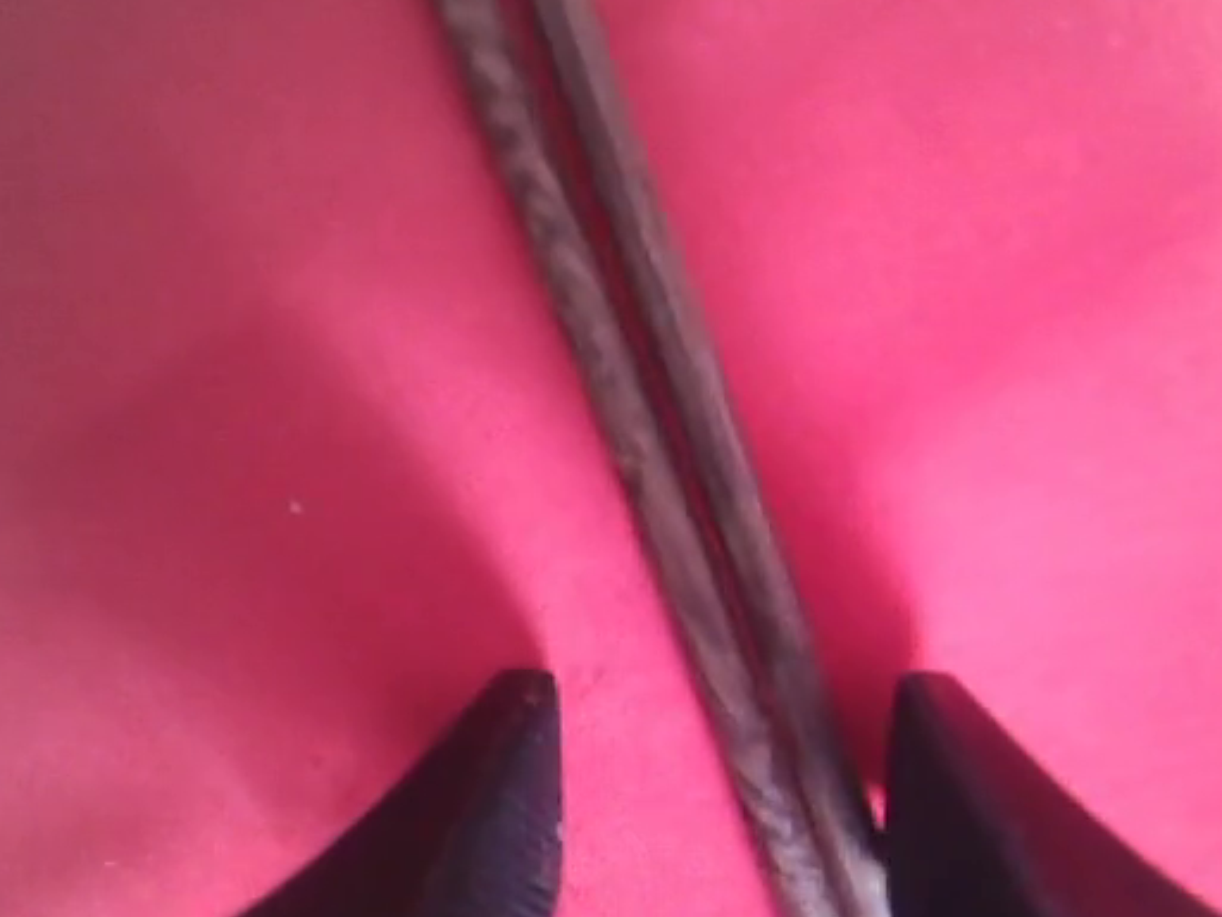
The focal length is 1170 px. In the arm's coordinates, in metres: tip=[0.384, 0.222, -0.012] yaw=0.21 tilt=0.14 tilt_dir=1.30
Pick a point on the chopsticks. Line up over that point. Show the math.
Chopsticks: pixel (606, 310)
Where the gripper would land: (713, 746)
Error right in the image ~ -0.011 m
Error up in the image ~ 0.043 m
Image right, in the arm's axes = (cos(yaw), sin(yaw)) = (cos(0.21), sin(0.21)) = (0.978, 0.208)
Image up, in the arm's axes = (-sin(yaw), cos(yaw)) = (-0.208, 0.978)
Move = error right * image right + error up * image up = -0.011 * (0.978, 0.208) + 0.043 * (-0.208, 0.978) = (-0.020, 0.040) m
Goal = tip + move = (0.384, 0.222) + (-0.020, 0.040) = (0.364, 0.262) m
Length of the move = sqrt((-0.020)**2 + 0.040**2) = 0.045 m
Lined up to begin with (within 0.02 m)? 0.045 >= 0.02, so no
